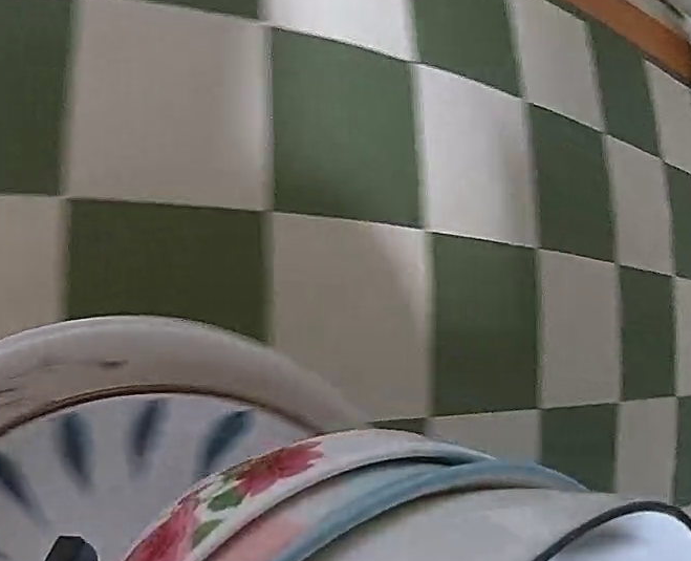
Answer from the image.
How much distance lies between the spot at pixel (11, 49) and the spot at pixel (526, 76), point to point, in centimeters? Number only. 26.5
Is it the case that the spot at pixel (345, 148) lies farther from the camera than the spot at pixel (574, 460)? No
Work out whether the spot at pixel (11, 49) or the spot at pixel (526, 76) is the more distant one. spot at pixel (526, 76)
What's the distance to the spot at pixel (454, 4) from the camera position, in centimeters? Number only. 32.0
